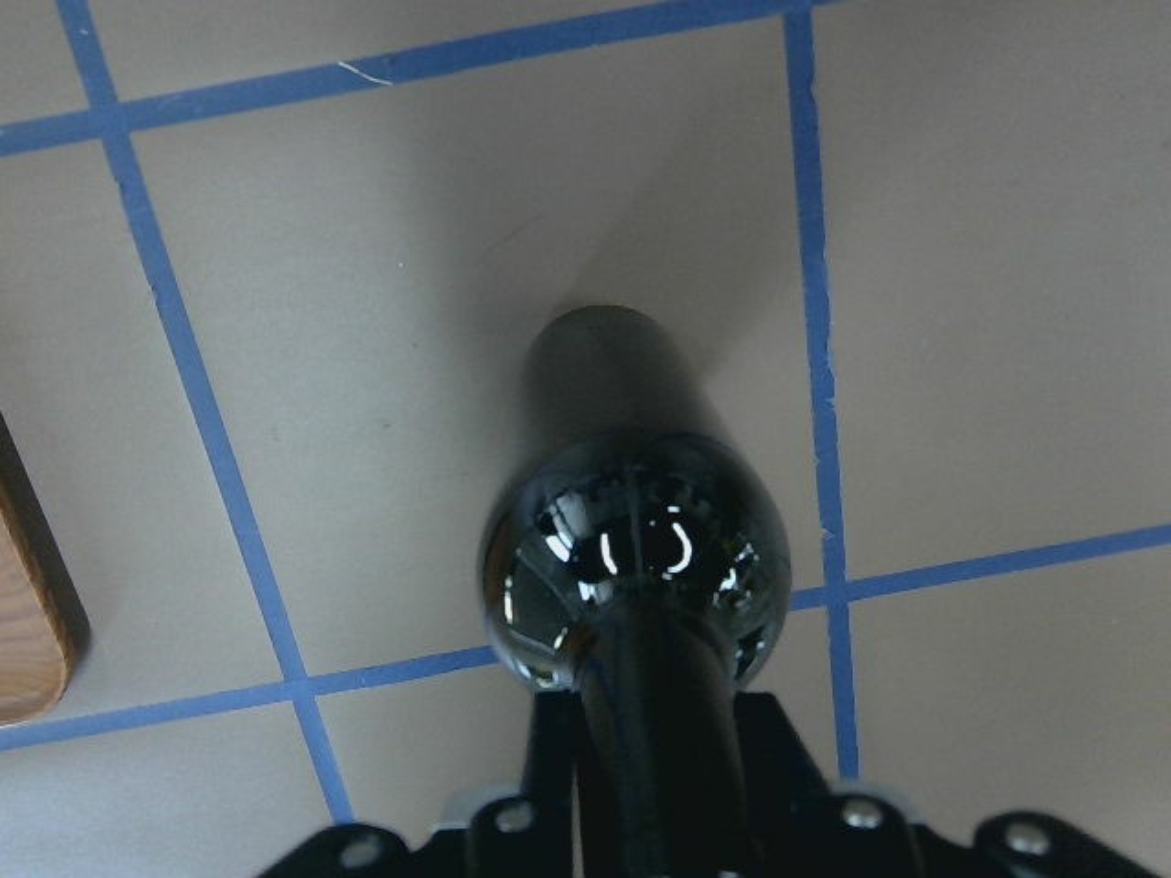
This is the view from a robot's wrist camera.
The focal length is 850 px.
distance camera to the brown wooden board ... 360 mm
